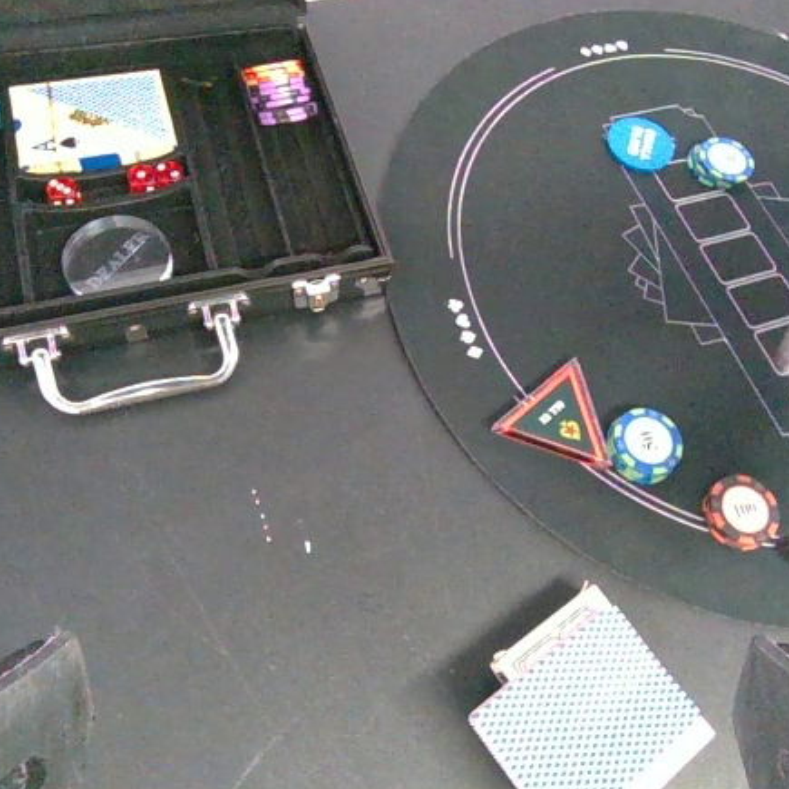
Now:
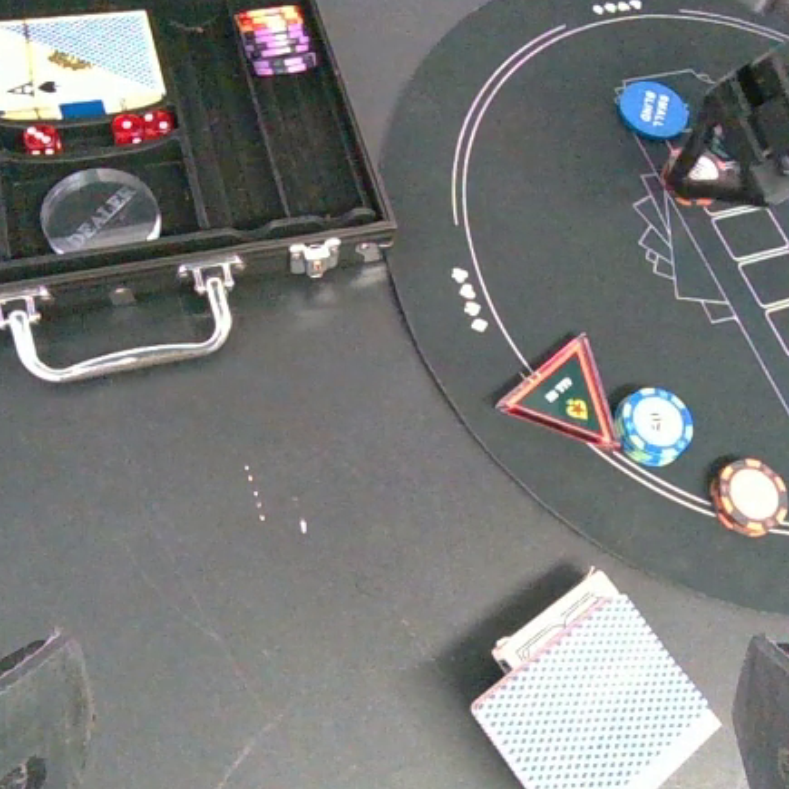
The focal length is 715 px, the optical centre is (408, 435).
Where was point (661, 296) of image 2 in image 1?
[651, 320]
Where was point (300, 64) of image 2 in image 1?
[301, 113]
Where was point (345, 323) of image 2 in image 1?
[346, 353]
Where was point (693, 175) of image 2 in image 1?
[681, 204]
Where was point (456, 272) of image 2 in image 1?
[452, 303]
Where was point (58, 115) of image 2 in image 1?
[78, 168]
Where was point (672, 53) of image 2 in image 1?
[657, 90]
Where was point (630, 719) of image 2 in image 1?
[623, 727]
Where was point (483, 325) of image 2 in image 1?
[478, 352]
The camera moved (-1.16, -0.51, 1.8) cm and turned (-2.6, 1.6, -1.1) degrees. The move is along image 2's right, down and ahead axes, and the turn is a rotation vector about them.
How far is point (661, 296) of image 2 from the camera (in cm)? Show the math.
Match in image 1: (651, 320)
Lens distortion: small
Without the rotation = (651, 320) rotated by (2.6, -1.6, 1.1) degrees = (633, 292)
Disparity in x = 633 − 661 = -28 px
Pixels from centre = 633 − 408 = 225 px
Depth = (focal length × move right − pixels from centre × move ahead) ÷ disparity = (715 × (-1.16) − 225 × 1.8) ÷ (-28) = (-829.4 − 405) ÷ (-28) = -1234.4 ÷ (-28) = 44.1 cm
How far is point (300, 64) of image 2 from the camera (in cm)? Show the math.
Match in image 1: (301, 113)
Lens distortion: small
Without the rotation = (301, 113) rotated by (2.6, -1.6, 1.1) degrees = (285, 69)
Disparity in x = 285 − 300 = -15 px
Pixels from centre = 285 − 408 = -123 px
Depth = (focal length × move right − pixels from centre × move ahead) ÷ disparity = (715 × (-1.16) − (-123) × 1.8) ÷ (-15) = (-829.4 − (-221.4)) ÷ (-15) = -608 ÷ (-15) = 40.5 cm
